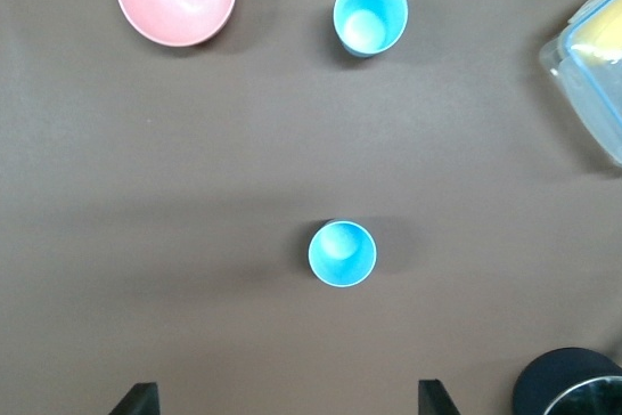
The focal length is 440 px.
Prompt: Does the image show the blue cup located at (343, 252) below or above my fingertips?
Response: Above

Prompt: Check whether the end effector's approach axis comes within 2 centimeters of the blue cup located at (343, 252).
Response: Nope

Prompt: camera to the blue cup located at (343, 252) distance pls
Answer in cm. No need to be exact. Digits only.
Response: 57

